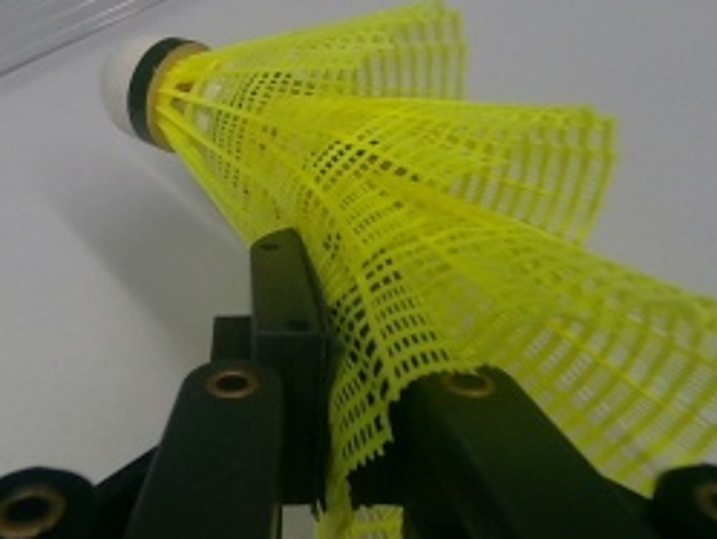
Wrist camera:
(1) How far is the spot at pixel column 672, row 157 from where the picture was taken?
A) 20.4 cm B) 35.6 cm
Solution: A
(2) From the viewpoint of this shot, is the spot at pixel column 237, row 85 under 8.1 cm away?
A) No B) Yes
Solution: A
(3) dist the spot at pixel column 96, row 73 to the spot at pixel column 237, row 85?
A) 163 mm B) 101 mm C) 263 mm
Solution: B
